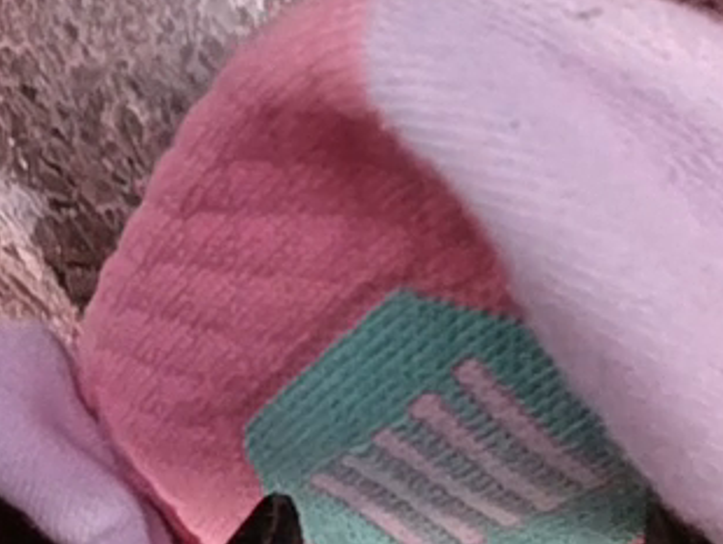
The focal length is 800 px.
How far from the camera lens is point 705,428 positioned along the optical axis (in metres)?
0.068

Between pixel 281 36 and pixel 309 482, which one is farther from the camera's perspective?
pixel 309 482

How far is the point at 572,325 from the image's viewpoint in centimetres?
7.0

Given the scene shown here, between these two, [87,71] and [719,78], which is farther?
[87,71]

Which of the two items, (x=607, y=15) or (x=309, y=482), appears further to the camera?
(x=309, y=482)

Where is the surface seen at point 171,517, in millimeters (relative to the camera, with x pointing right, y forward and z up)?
(-30, 118, -38)

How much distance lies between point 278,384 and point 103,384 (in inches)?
1.23

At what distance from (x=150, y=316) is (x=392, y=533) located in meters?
0.042

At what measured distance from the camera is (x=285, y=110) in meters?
0.081

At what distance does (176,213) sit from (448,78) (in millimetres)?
42

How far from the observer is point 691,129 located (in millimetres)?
64

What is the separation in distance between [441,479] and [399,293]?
2.5cm

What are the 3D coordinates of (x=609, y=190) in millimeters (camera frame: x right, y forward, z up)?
(21, 66, 7)

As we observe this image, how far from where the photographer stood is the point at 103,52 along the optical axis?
11.8 cm

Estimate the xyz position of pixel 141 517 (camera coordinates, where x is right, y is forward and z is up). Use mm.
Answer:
(-34, 117, -38)

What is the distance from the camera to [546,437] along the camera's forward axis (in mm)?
88

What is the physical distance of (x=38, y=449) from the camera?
113 millimetres

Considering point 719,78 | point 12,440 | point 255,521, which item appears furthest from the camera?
point 12,440

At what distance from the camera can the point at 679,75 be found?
0.064 meters

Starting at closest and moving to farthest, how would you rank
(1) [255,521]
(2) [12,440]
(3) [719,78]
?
(3) [719,78], (1) [255,521], (2) [12,440]

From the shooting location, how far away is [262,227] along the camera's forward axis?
0.299ft
